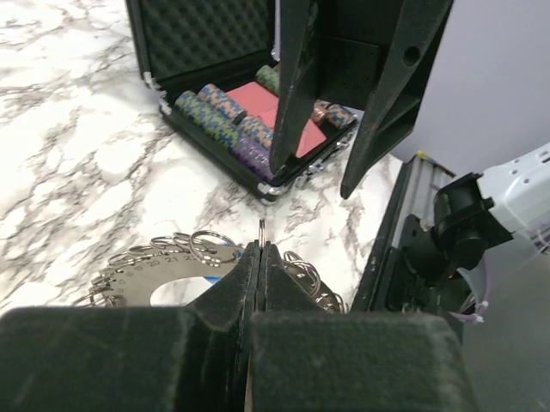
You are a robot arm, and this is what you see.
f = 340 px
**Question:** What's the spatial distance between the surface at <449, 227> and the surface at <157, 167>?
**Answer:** Straight line: 35.7 centimetres.

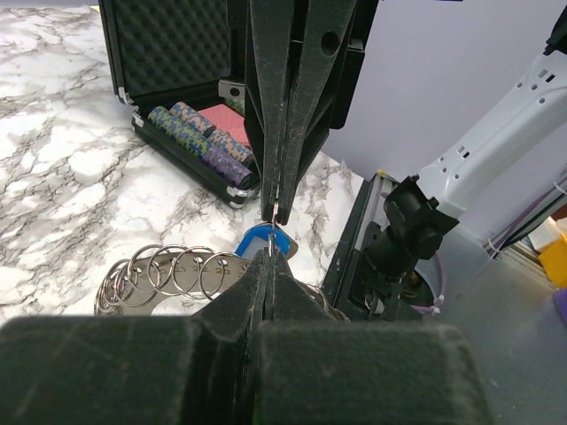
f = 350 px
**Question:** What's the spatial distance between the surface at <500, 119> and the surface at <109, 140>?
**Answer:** Straight line: 49.0 centimetres.

